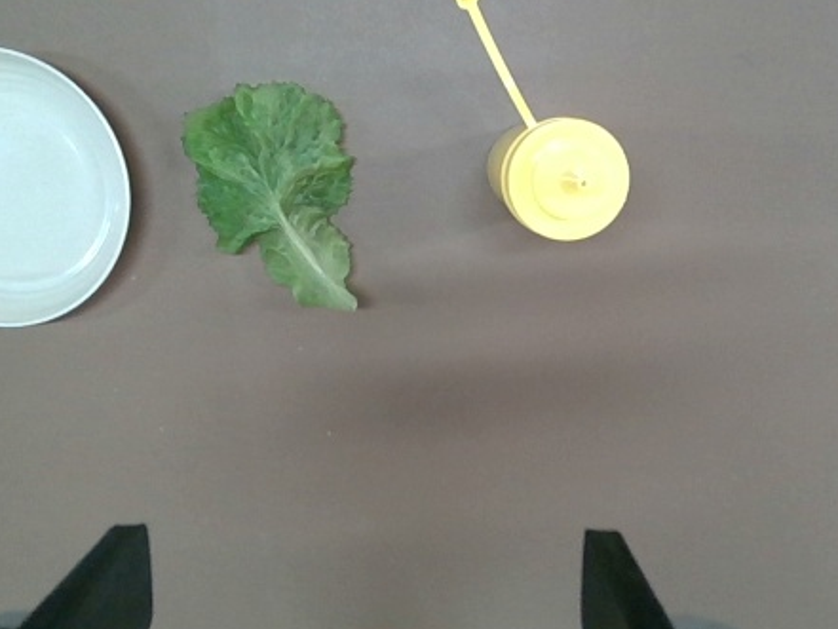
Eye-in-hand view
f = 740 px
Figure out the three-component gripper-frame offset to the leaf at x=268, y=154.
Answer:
Left: 94 millimetres, up: 106 millimetres, forward: 371 millimetres
